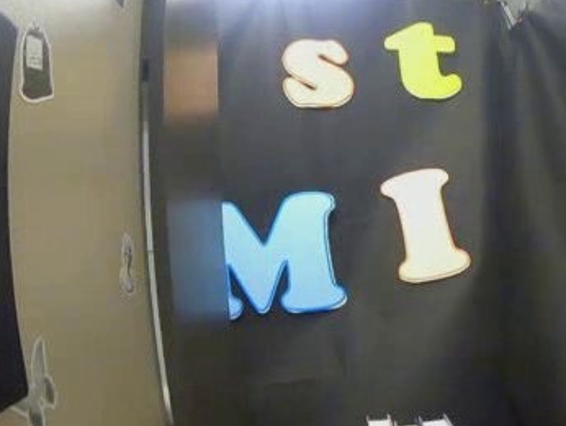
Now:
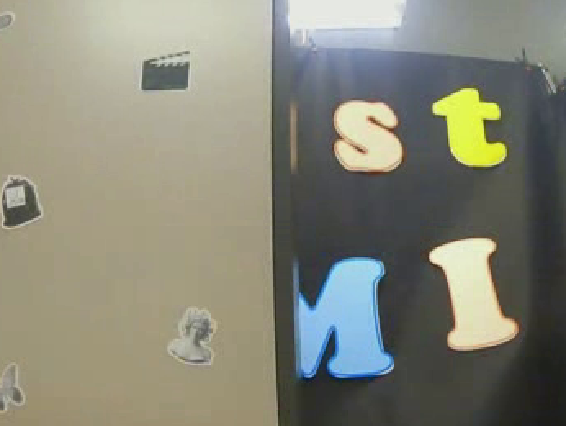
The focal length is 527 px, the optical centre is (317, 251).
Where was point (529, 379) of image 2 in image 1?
[481, 312]
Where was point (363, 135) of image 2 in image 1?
[313, 72]
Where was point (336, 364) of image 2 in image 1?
[289, 299]
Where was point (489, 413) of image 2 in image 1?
[441, 348]
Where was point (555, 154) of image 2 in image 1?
[511, 85]
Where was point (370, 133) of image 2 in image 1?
[320, 70]
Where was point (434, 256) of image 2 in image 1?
[385, 188]
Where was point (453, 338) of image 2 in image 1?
[405, 270]
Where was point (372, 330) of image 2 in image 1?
[324, 263]
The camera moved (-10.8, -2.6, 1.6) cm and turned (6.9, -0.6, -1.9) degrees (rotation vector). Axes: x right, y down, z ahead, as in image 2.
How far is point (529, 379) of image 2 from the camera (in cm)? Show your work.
Match in image 1: (481, 312)
Lens distortion: too large to triangulate
Depth by eye ~ 119.8 cm
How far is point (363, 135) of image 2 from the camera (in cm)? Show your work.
Match in image 1: (313, 72)
Lens distortion: too large to triangulate
Depth by eye ~ 141.8 cm
